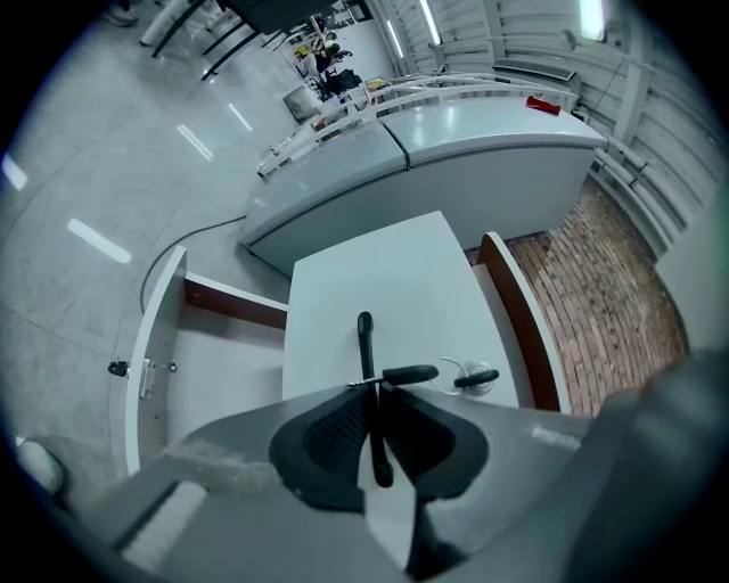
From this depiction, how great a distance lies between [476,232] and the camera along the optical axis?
0.653m

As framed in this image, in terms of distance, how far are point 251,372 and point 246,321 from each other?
9.8cm

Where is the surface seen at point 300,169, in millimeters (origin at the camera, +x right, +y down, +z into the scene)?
(-281, -516, 581)

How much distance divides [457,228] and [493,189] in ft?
0.666

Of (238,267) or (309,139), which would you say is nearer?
(238,267)

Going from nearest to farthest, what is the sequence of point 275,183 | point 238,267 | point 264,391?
point 264,391
point 238,267
point 275,183

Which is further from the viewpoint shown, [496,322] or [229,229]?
[229,229]

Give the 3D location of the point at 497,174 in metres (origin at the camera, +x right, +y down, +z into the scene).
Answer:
(0.407, -0.384, 0.403)

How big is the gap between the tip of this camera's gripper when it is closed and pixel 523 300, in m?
0.193

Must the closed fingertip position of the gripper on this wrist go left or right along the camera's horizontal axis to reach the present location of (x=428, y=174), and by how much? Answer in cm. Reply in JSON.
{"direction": "right", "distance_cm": 16.3}

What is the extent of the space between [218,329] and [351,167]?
0.511 metres

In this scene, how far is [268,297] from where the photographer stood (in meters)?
0.664

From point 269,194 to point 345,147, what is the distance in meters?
0.360

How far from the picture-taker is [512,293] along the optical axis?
0.190m

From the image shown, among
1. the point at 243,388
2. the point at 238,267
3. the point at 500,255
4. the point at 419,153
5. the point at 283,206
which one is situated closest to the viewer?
the point at 500,255

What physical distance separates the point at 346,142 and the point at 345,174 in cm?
27.1

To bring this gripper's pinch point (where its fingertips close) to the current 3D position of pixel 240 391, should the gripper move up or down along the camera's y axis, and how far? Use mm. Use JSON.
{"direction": "down", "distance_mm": 113}

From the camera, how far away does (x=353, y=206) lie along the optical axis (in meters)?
0.499

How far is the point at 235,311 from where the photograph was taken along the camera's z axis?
257 mm

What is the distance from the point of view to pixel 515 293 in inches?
7.15

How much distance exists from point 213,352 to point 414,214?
0.648 meters

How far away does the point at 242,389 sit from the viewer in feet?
0.777

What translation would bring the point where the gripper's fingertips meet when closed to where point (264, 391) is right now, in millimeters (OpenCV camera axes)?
(-209, 132, 166)

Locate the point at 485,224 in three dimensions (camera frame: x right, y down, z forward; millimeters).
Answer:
(488, -295, 610)

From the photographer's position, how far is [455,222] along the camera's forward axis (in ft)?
1.948

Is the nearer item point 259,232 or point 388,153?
point 388,153

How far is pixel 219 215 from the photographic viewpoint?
493 millimetres
